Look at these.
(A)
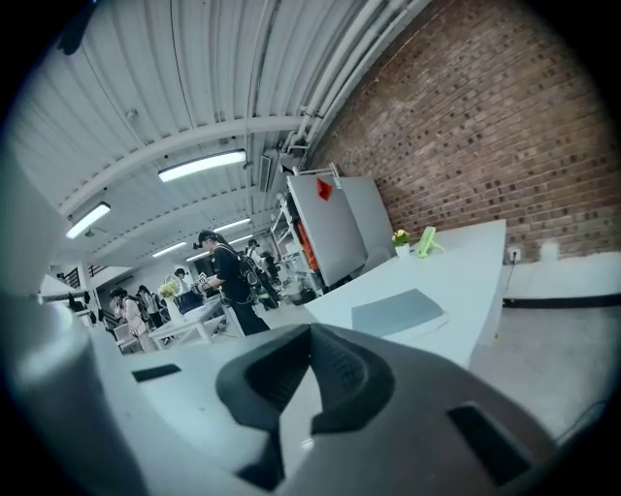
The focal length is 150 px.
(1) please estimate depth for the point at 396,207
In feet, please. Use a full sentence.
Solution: The point at 396,207 appears at a camera distance of 4.7 feet.
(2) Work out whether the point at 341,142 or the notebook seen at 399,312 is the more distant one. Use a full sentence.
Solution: As for the point at 341,142 and the notebook seen at 399,312, the farther away is the point at 341,142.
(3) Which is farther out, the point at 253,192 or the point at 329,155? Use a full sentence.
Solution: Between the point at 253,192 and the point at 329,155, the one lying at greater depth is the point at 253,192.
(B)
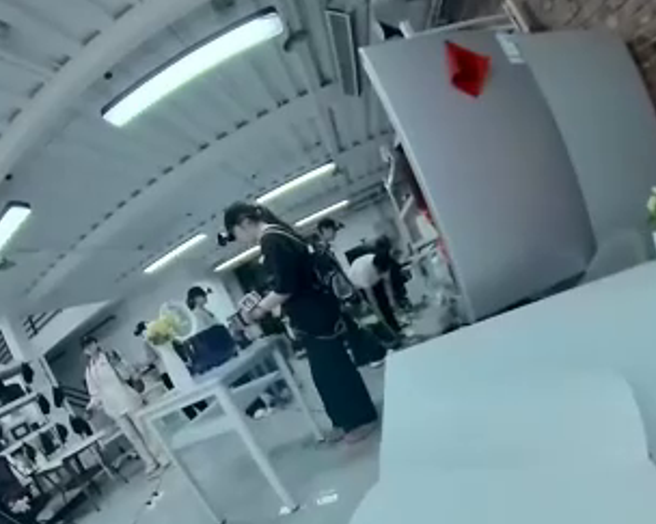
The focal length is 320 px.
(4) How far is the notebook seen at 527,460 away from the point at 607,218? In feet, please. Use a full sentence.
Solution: Taking depth into account, the notebook seen at 527,460 and the point at 607,218 are 3.7 feet apart.
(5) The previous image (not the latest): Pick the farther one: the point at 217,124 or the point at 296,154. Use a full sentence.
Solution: Between the point at 296,154 and the point at 217,124, the one that lies farther from the camera is the point at 296,154.
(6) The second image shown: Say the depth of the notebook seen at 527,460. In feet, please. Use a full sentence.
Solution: Seen from the camera, the notebook seen at 527,460 lies at a depth of 0.6 feet.
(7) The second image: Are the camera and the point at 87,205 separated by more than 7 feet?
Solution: Yes.
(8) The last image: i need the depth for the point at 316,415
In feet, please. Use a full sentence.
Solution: Measured from the camera, the point at 316,415 is 8.1 feet away.
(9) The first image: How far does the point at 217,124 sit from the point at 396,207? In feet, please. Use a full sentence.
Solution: The segment joining the point at 396,207 and the point at 217,124 has a length of 8.0 feet.
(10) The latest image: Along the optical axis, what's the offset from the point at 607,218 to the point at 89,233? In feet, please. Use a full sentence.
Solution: From the camera, the point at 89,233 is more distant than the point at 607,218 by 9.5 feet.
